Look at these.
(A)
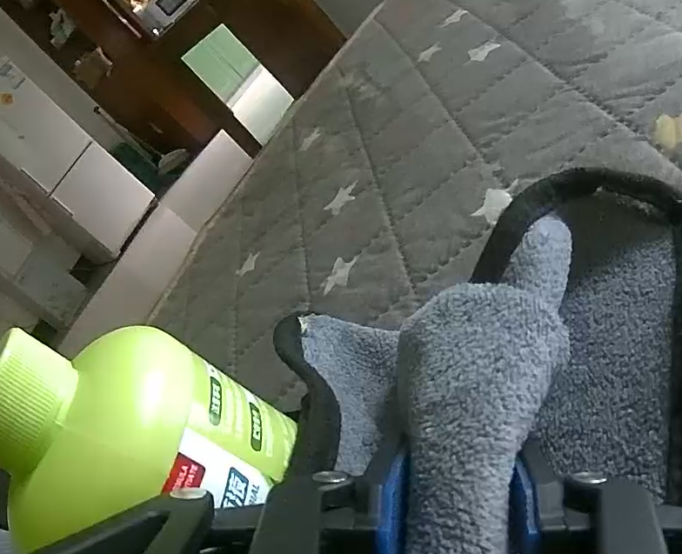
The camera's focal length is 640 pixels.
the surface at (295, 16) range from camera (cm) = 225.1
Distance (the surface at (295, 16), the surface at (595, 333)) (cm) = 230.9
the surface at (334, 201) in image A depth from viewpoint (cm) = 37.7
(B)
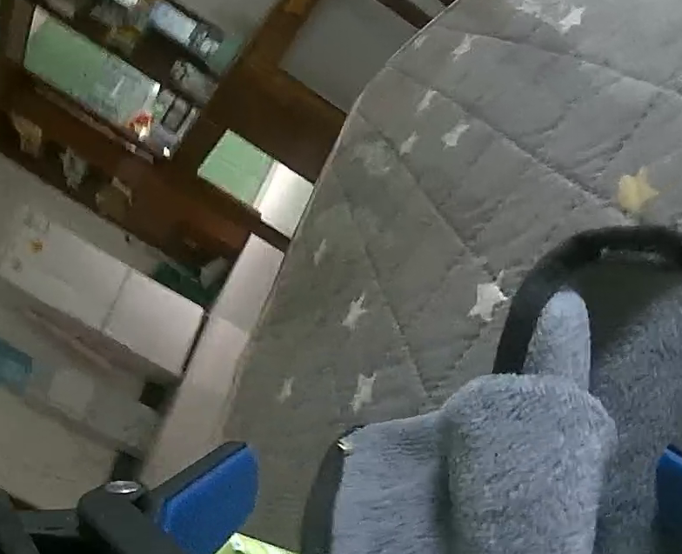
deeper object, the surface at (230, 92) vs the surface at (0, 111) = surface at (0, 111)
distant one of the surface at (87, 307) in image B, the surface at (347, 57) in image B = surface at (87, 307) in image B
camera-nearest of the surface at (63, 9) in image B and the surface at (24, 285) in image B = surface at (63, 9) in image B
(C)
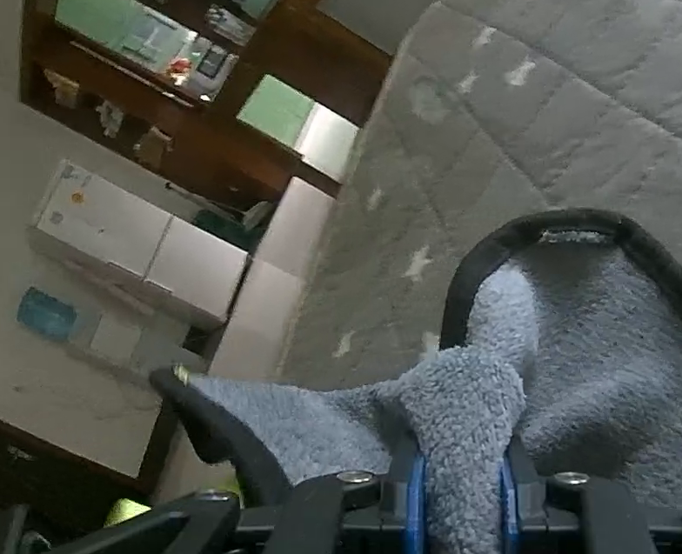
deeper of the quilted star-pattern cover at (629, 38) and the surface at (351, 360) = surface at (351, 360)
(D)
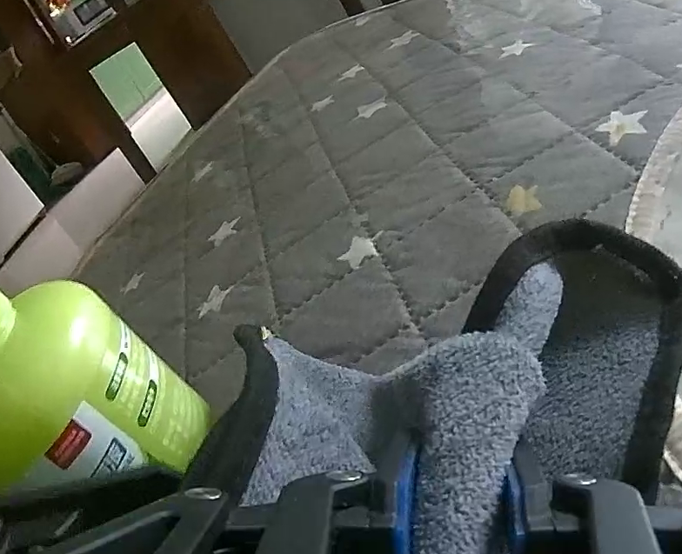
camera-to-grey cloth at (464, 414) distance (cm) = 12.6
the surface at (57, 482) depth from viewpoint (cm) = 15.3
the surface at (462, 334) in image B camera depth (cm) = 27.3
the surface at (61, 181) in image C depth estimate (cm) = 390.0
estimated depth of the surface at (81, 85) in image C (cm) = 384.7
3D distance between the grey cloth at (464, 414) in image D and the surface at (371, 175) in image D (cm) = 24.2
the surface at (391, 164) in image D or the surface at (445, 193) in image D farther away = surface at (391, 164) in image D
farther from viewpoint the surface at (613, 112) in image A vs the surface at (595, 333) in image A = surface at (613, 112) in image A
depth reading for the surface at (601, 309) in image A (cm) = 17.2
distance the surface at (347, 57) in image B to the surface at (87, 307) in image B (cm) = 238.1
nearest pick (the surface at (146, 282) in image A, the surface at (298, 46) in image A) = surface at (298, 46) in image A
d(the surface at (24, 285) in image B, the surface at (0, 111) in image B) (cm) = 113.7
